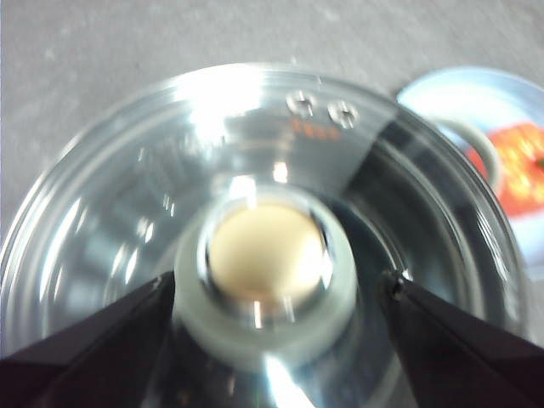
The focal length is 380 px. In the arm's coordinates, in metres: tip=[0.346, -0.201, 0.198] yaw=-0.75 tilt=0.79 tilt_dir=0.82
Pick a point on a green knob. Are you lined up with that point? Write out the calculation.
Green knob: pixel (268, 263)
Where the gripper would land if lowered straight down: (278, 282)
Error right in the image ≈ -0.003 m
Error up in the image ≈ 0.004 m
Image right, in the arm's axes = (cos(yaw), sin(yaw)) = (cos(-0.75), sin(-0.75)) = (0.732, -0.682)
Image up, in the arm's axes = (-sin(yaw), cos(yaw)) = (0.682, 0.732)
Move = error right * image right + error up * image up = -0.003 * (0.732, -0.682) + 0.004 * (0.682, 0.732) = (0.001, 0.005) m
Target = tip + move = (0.346, -0.201) + (0.001, 0.005) = (0.347, -0.196) m
Distance to move = sqrt(0.001^2 + 0.005^2) = 0.005 m
Lined up (within 0.02 m)? 0.005 < 0.02, so yes
